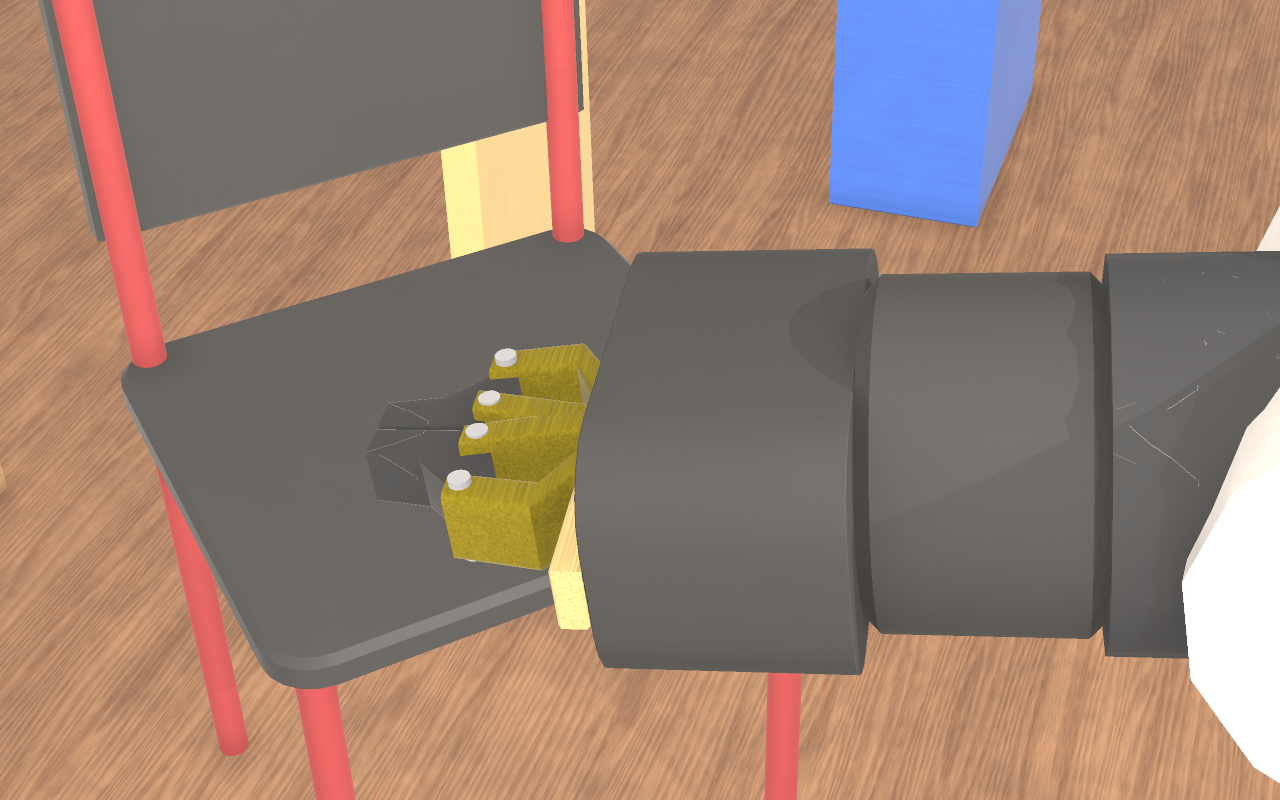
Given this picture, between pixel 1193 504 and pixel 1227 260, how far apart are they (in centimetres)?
5.1

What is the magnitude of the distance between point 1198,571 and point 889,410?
0.059 meters

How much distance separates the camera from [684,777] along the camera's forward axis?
1.798 meters

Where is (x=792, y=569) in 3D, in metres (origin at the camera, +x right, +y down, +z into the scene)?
(0.027, 0.030, 0.335)

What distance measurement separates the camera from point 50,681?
6.286 feet

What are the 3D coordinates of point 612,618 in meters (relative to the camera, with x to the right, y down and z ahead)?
(-0.005, 0.040, 0.349)

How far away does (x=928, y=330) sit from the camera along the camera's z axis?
0.344m

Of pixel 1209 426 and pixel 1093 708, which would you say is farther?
pixel 1093 708

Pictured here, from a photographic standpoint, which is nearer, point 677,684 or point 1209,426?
point 1209,426

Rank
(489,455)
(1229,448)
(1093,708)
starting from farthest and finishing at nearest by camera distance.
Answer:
(1093,708) → (489,455) → (1229,448)

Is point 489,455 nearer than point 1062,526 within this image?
No

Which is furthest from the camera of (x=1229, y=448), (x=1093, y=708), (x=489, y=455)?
(x=1093, y=708)

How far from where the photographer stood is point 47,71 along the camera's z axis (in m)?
2.965

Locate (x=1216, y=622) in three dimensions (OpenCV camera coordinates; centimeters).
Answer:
(9.8, 3.8, 32.6)

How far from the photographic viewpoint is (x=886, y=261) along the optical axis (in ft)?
8.167

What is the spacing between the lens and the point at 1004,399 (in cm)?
33.5

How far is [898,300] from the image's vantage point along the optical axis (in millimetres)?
352

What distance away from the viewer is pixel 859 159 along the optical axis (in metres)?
2.545

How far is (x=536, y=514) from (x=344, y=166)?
4.039 feet

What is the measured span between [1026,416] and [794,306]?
54mm

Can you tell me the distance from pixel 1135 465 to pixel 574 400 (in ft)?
0.404

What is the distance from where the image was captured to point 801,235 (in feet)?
8.345

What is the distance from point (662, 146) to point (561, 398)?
2368mm
